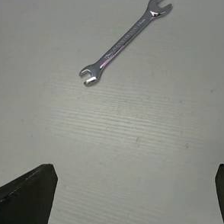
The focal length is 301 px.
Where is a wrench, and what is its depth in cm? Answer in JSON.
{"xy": [126, 39], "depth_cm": 36.7}
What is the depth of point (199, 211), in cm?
28.7
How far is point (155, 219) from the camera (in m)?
0.293
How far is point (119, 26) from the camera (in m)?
0.377
